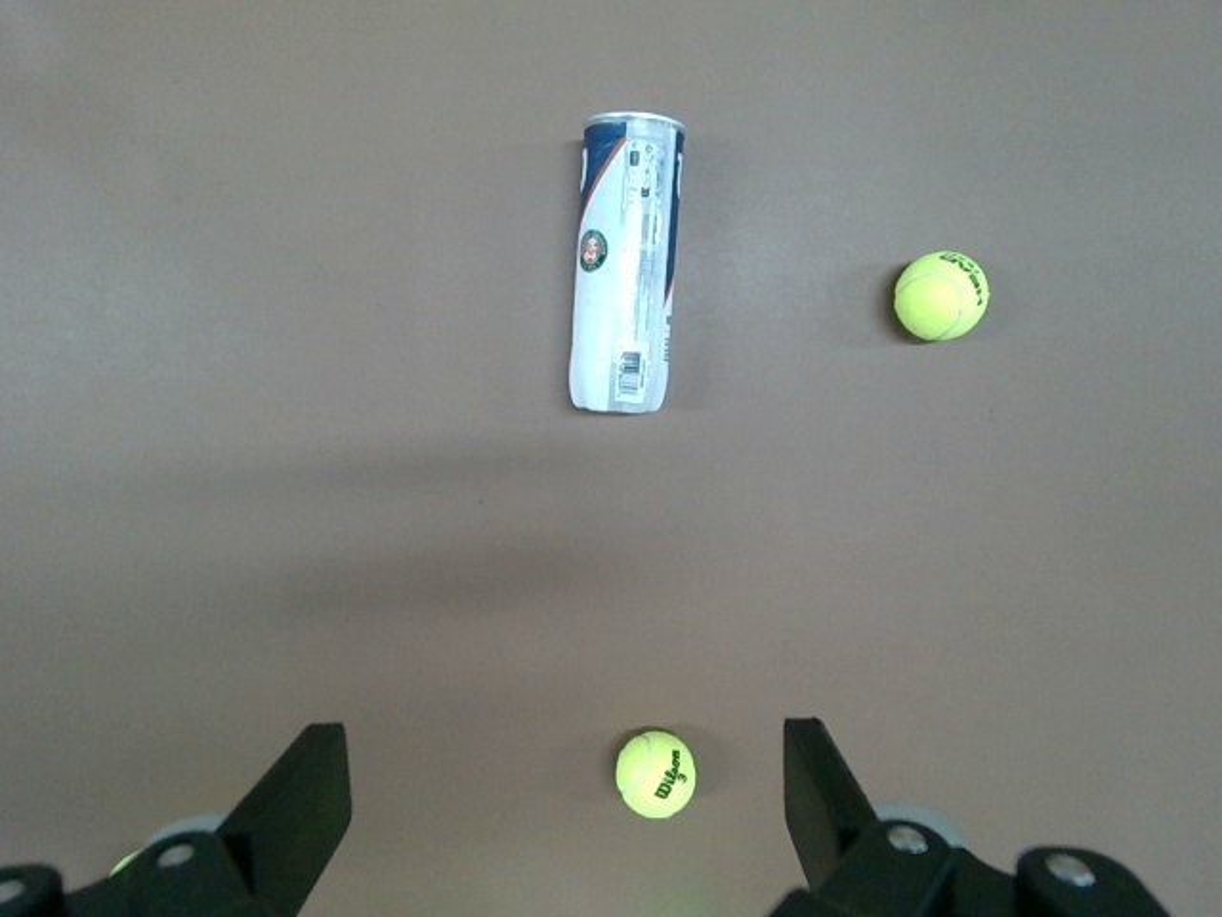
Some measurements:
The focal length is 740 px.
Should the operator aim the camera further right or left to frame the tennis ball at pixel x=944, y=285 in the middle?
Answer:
right
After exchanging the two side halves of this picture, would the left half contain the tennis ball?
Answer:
yes
